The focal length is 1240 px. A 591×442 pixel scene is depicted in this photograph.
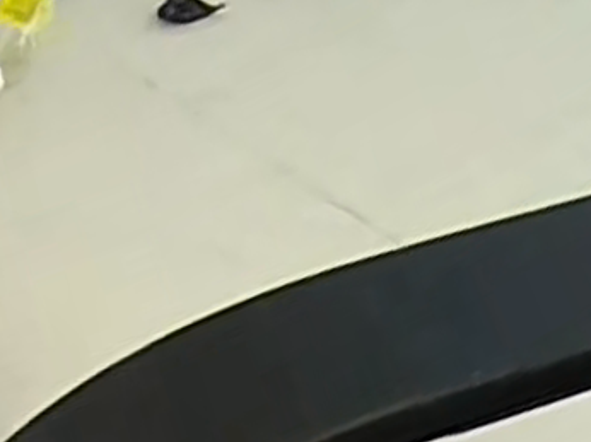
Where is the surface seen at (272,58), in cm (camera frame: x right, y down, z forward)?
(-2.5, -17.7, 135.4)

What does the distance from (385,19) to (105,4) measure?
1.042 ft

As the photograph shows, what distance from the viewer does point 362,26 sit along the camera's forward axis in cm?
140.6

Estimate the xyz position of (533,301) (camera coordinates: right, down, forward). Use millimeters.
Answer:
(54, 18, 280)

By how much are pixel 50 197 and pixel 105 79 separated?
15.8 centimetres

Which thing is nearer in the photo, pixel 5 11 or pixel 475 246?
pixel 475 246

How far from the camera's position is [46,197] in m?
1.201

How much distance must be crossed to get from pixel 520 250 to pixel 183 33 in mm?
1105

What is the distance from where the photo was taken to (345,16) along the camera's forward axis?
4.641 feet

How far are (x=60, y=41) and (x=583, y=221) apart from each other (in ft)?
3.529

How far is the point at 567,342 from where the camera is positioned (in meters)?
0.273

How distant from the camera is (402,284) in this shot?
281mm

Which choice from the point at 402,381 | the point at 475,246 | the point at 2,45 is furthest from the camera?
the point at 2,45

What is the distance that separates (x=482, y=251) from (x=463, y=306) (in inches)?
0.67

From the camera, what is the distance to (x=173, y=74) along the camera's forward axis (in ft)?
4.317

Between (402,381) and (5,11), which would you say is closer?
(402,381)

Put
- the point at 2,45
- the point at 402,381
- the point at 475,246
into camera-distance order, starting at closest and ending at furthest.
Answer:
the point at 402,381 < the point at 475,246 < the point at 2,45

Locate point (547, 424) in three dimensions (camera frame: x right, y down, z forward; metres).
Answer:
(0.206, 0.166, 1.011)

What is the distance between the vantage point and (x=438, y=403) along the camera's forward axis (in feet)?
0.859

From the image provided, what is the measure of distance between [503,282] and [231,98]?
3.403 ft

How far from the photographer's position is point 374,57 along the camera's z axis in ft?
4.497

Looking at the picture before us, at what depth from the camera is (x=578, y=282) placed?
0.932 feet
